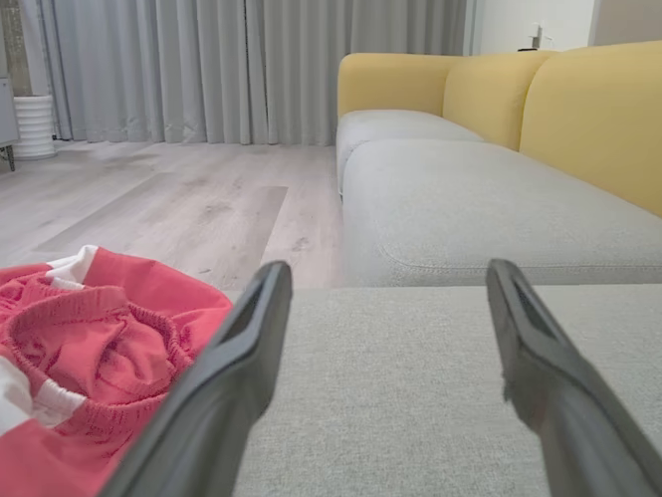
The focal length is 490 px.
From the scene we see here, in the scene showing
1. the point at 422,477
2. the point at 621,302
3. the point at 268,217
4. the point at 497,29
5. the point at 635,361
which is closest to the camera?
the point at 422,477

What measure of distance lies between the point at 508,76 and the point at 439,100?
1064mm

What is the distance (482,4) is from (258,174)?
6.097 ft

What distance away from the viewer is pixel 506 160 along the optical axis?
124.6 centimetres

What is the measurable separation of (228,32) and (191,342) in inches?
143.86

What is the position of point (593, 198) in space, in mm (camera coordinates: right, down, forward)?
(512, -97, 893)

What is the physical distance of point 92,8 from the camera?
348.4 centimetres

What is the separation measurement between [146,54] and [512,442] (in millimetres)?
3895

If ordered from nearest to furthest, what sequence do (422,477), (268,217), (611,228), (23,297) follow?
(422,477) < (23,297) < (611,228) < (268,217)

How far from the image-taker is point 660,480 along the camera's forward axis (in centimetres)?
5.7

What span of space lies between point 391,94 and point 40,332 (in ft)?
9.14

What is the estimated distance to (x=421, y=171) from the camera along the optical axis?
108.7cm

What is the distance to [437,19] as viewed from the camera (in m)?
3.50

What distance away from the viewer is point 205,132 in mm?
3772

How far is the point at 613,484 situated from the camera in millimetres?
58

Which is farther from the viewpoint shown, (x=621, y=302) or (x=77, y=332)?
(x=621, y=302)

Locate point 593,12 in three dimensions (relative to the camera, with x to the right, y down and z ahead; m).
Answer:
(0.984, -0.891, 1.695)

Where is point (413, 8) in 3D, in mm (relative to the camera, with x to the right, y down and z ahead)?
(606, -1766, 3482)

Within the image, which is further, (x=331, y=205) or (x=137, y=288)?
(x=331, y=205)

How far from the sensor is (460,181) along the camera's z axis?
0.97m

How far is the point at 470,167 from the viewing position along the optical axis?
3.669 ft

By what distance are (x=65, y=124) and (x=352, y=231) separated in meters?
3.50
